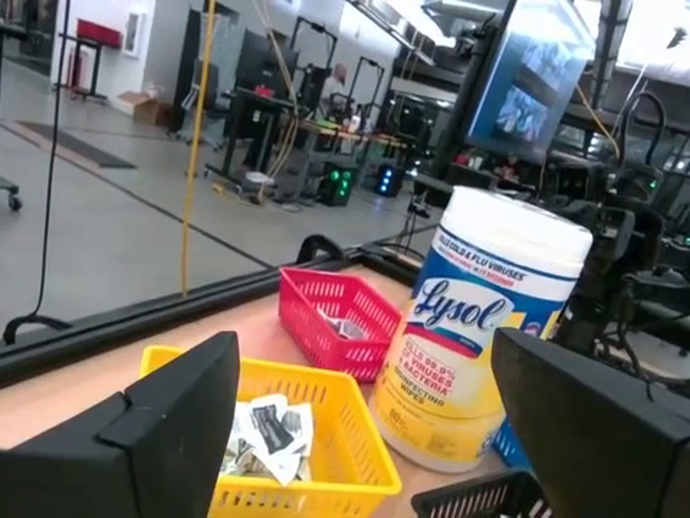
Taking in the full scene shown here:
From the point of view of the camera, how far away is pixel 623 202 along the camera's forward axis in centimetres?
60.2

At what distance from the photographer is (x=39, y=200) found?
8.601 feet

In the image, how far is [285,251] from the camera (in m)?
2.987

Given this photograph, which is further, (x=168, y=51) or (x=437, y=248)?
(x=168, y=51)

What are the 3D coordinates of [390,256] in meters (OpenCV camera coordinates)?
(0.082, -0.004, 0.870)

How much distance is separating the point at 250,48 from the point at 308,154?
1.079 metres

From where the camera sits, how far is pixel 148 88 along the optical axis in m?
4.611

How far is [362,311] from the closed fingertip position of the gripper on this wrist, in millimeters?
442

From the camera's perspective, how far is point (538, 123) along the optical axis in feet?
4.876

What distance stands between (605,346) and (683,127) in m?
4.447

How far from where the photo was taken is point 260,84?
4.143 metres

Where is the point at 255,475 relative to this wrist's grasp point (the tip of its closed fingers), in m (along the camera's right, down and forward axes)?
(-0.058, 0.108, 0.162)

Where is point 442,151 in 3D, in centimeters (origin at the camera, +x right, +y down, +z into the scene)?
(24.1, -26.8, 118.2)

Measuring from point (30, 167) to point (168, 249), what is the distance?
1.473 metres

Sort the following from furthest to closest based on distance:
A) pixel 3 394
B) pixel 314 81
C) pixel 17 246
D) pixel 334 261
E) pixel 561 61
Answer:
pixel 314 81, pixel 17 246, pixel 561 61, pixel 334 261, pixel 3 394

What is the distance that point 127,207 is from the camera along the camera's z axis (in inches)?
113.02

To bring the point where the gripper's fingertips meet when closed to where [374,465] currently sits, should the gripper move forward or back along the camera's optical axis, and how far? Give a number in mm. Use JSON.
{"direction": "forward", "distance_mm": 165}

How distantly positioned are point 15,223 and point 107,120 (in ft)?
8.194

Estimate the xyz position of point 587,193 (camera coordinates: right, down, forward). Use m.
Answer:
(0.303, -0.082, 0.598)

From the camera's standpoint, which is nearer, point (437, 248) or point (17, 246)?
point (437, 248)

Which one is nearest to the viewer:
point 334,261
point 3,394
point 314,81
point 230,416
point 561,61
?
point 230,416

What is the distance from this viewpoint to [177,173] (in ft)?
13.207

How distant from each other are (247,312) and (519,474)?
0.309 m

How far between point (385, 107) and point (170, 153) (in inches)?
81.30

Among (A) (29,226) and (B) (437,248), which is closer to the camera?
(B) (437,248)

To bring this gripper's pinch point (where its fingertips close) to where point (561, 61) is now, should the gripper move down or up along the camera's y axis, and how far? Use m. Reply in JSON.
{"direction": "up", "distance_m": 0.621}

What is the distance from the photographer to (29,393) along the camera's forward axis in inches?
11.80
